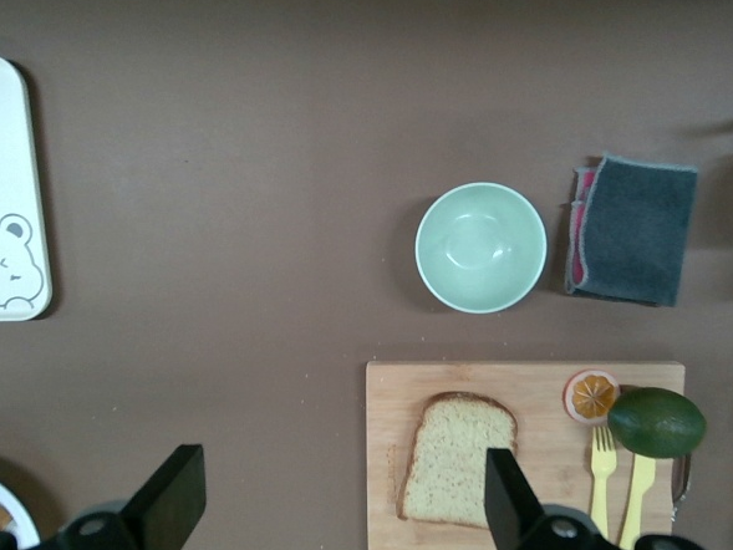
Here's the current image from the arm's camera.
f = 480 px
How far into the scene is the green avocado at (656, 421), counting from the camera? 43.0 cm
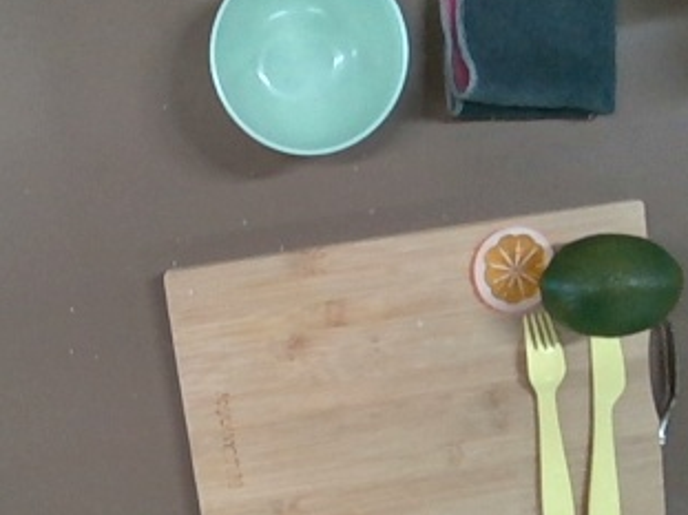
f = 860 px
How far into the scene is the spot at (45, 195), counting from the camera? 54.5 cm
